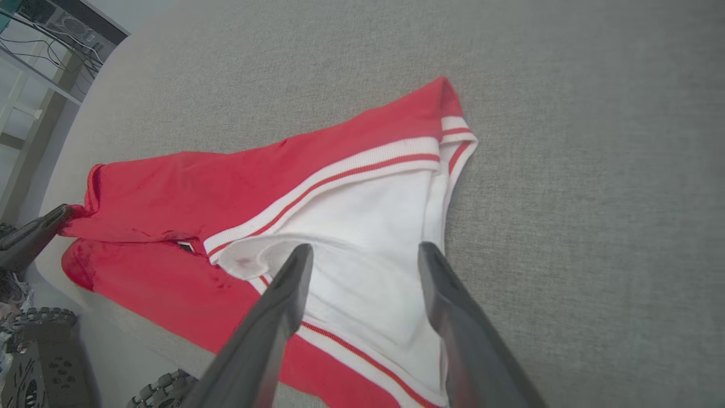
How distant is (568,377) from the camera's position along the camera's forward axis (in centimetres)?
10.8

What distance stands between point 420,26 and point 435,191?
123 mm

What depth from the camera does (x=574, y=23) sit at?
0.479 ft

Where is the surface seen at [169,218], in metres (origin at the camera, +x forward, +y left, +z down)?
(0.215, 0.149, 0.012)

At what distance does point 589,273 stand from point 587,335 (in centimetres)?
2.5

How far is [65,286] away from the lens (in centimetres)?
30.5

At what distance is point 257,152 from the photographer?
0.185m

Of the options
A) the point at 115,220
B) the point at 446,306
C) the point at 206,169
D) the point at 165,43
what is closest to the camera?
the point at 446,306

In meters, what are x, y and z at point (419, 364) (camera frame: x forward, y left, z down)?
(0.122, -0.026, 0.071)

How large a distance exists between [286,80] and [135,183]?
17.9 centimetres

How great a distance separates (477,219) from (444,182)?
25mm

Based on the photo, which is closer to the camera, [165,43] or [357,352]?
[357,352]

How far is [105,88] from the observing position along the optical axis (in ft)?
1.484

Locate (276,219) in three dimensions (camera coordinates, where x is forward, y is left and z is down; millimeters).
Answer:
(161, 49, 9)

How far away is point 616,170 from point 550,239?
4.1cm

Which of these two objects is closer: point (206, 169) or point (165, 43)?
point (206, 169)

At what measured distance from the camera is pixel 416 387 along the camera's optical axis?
4.92 inches

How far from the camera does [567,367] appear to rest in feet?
0.359

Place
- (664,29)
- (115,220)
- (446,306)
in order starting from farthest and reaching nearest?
1. (115,220)
2. (664,29)
3. (446,306)

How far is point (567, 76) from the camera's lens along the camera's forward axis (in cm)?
13.9

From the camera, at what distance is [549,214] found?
4.95 inches

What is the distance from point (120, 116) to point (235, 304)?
34.3cm
